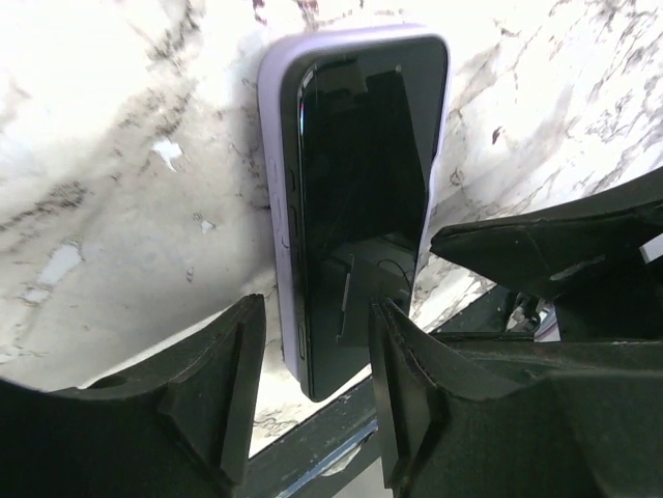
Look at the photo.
I want to know how far the surface at (636, 171) is from the surface at (638, 109).
12.4 cm
Tell me the distance from the viewpoint to the pale lilac phone case seen at (271, 156).
12.3 cm
How far does the surface at (321, 194) lie from the point of view of this shot?
12.8 cm
